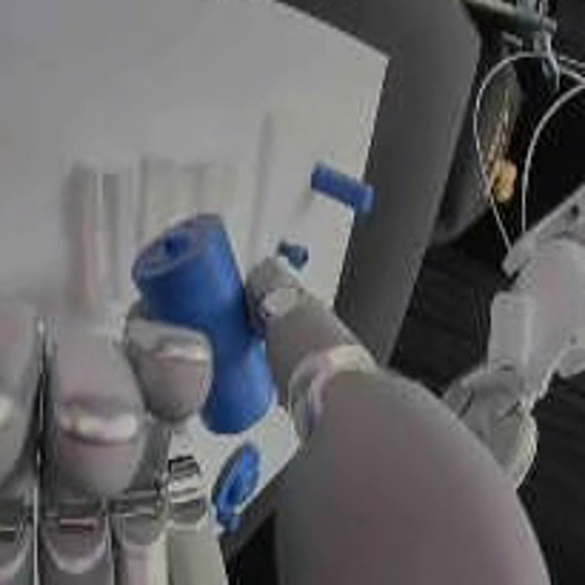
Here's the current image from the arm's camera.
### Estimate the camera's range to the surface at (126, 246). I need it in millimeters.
approximately 160 mm

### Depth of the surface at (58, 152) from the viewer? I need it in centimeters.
approximately 12.1 cm

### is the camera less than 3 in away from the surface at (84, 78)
no

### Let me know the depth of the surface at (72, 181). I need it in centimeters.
approximately 12.9 cm

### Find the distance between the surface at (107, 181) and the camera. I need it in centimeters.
approximately 14.2 cm

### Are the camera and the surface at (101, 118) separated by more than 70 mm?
yes

